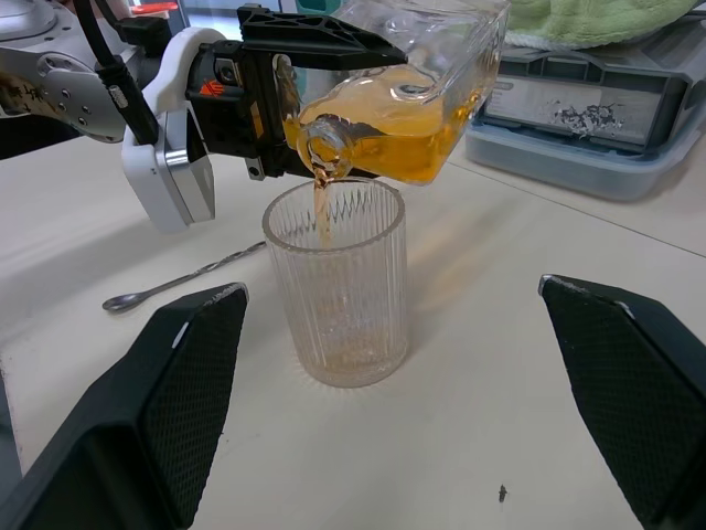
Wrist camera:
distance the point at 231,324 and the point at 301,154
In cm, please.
11.9
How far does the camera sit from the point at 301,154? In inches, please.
7.7
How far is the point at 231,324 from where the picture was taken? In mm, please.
93
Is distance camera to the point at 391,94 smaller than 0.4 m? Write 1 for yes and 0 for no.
1
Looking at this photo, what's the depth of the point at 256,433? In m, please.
0.220
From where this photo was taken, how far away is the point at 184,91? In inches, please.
7.7
